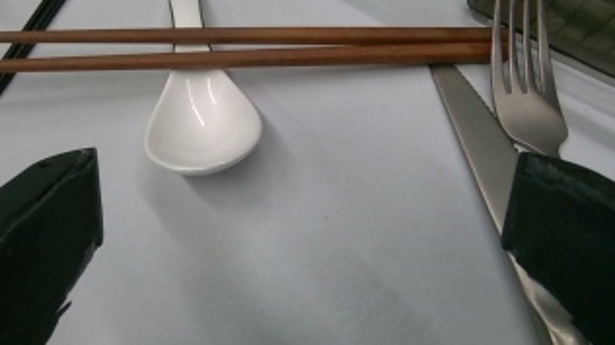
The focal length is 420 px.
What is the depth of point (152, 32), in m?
0.182
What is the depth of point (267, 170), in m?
0.158
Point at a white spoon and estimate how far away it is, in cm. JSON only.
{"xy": [205, 121], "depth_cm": 16.2}
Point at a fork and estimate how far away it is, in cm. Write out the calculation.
Pixel: (526, 102)
Edges: (492, 82), (551, 71)
Size in the image = sqrt((551 - 492)**2 + (82 - 71)**2) = 60 px
Real size ~ 2.2 cm
Distance from the camera = focal length * real size / size in the image = 420 * 2.2 / 60 = 15.4 cm
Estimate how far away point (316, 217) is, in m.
0.144
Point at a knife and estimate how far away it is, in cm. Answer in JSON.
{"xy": [491, 154], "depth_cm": 14.9}
